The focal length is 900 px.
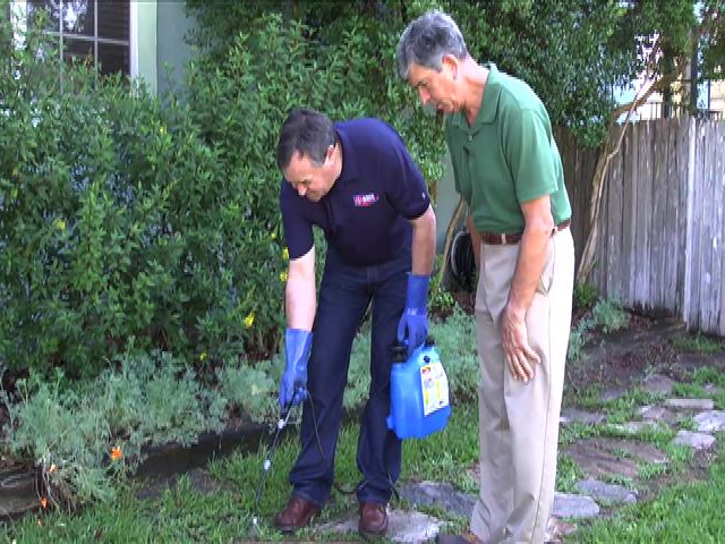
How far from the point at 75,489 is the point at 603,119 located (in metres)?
5.69

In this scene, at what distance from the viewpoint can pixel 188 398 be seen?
4713 millimetres

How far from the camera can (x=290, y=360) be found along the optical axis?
12.1ft

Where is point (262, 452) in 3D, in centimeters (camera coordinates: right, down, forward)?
(-52, 94, 473)

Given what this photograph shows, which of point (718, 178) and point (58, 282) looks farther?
point (718, 178)

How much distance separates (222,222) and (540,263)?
7.83 ft

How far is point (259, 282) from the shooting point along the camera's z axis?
5.25 m

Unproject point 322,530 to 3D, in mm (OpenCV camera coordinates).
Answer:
(-174, 1122, 3925)

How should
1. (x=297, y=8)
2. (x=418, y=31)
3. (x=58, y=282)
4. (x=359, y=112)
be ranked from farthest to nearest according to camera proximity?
(x=297, y=8) → (x=359, y=112) → (x=58, y=282) → (x=418, y=31)

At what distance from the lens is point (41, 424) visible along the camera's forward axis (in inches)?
164

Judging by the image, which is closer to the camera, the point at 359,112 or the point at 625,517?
the point at 625,517

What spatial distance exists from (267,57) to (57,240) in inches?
68.4

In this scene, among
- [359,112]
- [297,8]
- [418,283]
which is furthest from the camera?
[297,8]

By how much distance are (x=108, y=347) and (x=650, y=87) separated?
591 centimetres

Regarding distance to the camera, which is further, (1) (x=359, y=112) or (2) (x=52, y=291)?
(1) (x=359, y=112)

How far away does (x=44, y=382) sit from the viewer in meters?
4.66

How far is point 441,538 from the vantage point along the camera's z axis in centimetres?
373

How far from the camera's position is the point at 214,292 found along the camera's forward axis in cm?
505

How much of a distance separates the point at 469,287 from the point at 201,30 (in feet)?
11.6

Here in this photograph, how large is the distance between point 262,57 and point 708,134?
14.9ft

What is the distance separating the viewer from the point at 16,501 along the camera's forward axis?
13.0 ft

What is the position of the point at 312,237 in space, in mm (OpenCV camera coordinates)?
(-214, -147, 3847)

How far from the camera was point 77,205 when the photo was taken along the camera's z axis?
4.67m
